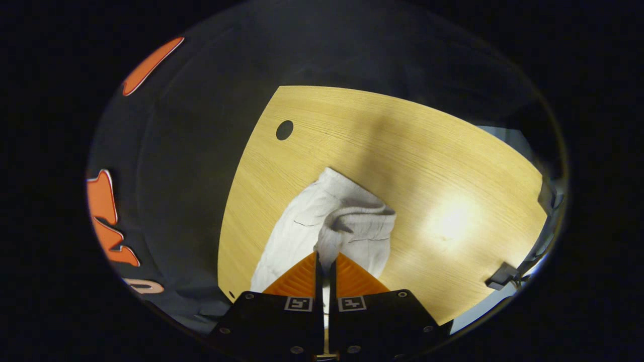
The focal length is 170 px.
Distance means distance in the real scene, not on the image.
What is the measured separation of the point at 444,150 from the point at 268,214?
37.7 cm

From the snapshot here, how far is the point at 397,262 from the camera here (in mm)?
202

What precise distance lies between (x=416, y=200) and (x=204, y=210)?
542 millimetres

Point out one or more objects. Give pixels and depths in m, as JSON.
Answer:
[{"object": "garment", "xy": [302, 226], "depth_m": 0.291}, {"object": "table", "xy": [453, 165], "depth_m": 0.174}]

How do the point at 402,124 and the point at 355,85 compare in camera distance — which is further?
the point at 355,85

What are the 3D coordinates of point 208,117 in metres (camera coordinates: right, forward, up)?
(-0.263, 0.266, 0.176)

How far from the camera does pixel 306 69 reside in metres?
0.378

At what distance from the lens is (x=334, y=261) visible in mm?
120

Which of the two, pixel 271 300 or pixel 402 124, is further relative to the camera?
pixel 402 124

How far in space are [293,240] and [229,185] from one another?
302 mm

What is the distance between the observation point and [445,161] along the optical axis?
182mm

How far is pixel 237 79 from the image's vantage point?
262 mm

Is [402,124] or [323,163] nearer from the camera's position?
[402,124]

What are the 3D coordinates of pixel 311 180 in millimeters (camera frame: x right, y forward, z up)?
(-23, 302, 10)

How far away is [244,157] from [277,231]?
26.9cm

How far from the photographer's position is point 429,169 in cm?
19.5

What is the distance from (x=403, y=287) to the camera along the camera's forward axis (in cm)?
18.6

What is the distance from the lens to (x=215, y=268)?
0.524m
